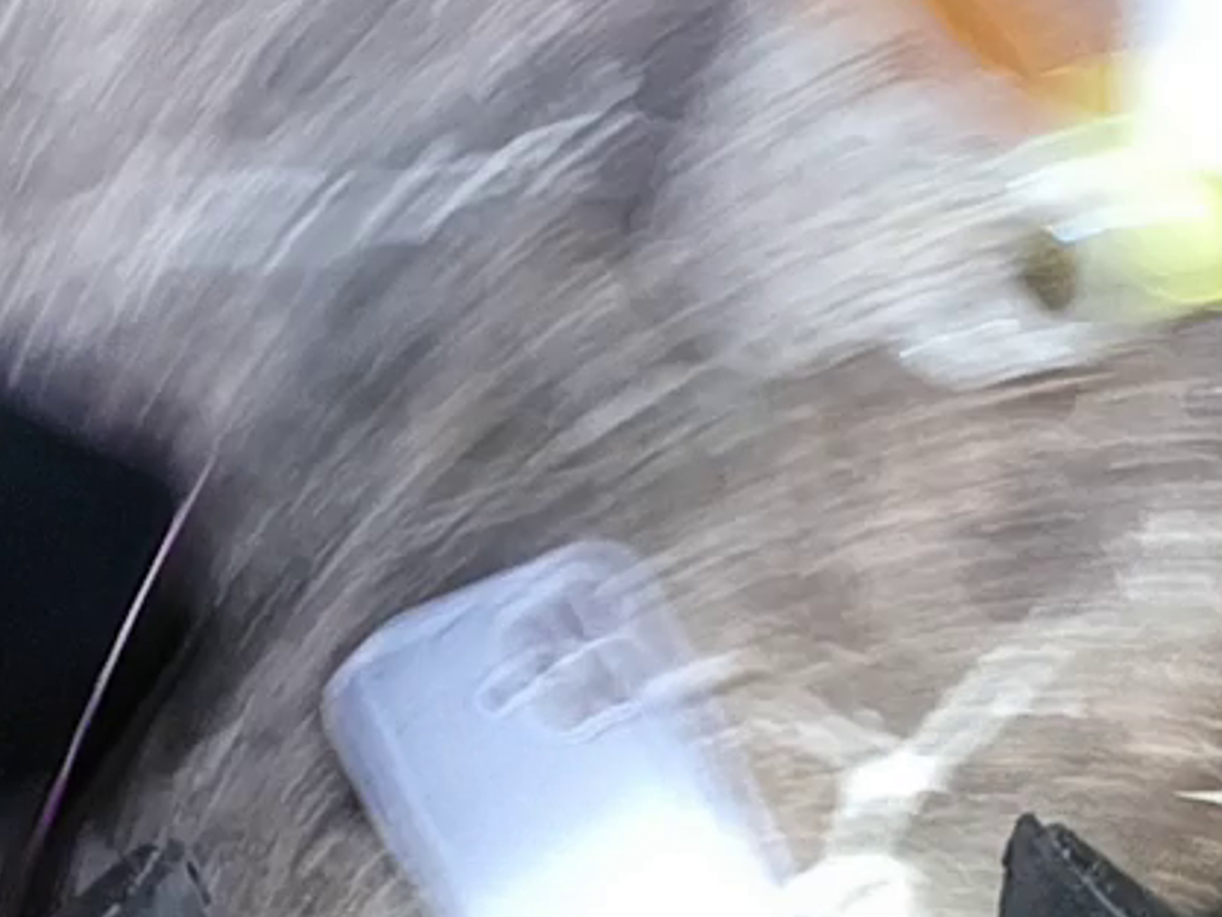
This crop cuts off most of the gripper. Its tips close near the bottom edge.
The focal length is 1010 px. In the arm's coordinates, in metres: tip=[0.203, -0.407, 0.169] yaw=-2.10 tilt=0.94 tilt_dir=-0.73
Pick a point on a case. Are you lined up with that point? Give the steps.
Case: pixel (578, 810)
Going straight down, the gripper lands at: (442, 884)
Gap right in the image ≈ 0.035 m
Gap up in the image ≈ 0.019 m
Image right, in the arm's axes = (cos(yaw), sin(yaw)) = (cos(-2.10), sin(-2.10)) = (-0.505, -0.863)
Image up, in the arm's axes = (-sin(yaw), cos(yaw)) = (0.863, -0.505)
Move = gap right × image right + gap up × image up = 0.035 × (-0.505, -0.863) + 0.019 × (0.863, -0.505) = (-0.001, -0.040) m
Target = tip + move = (0.203, -0.407) + (-0.001, -0.040) = (0.202, -0.447) m
Distance to move = √((-0.001)² + (-0.040)²) = 0.040 m
Lined up (within 0.02 m)? 0.040 ≥ 0.02, so no
